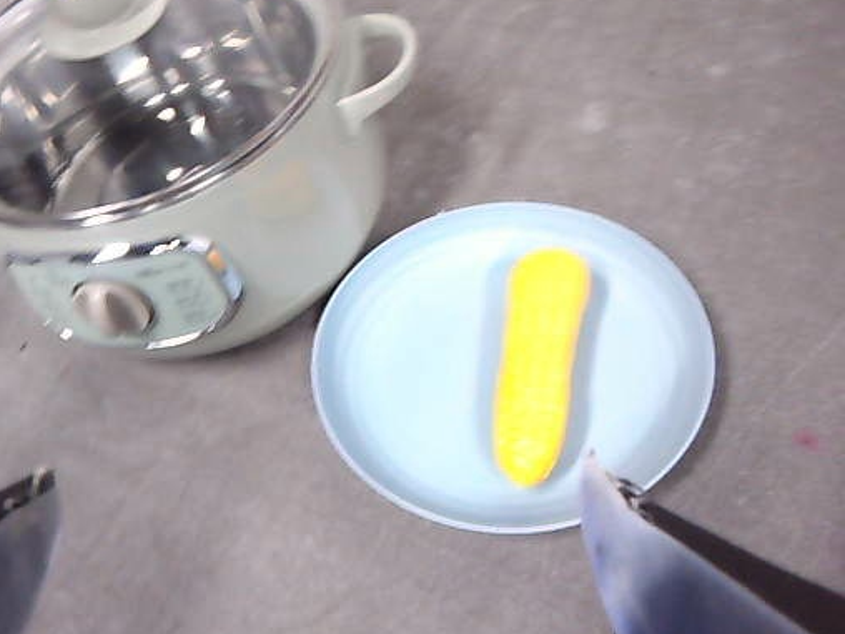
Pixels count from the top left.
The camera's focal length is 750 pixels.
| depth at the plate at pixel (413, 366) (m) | 0.417 |
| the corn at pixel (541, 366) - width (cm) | 3.5 |
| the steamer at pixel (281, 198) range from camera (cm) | 37.4 |
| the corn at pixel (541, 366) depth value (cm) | 36.5 |
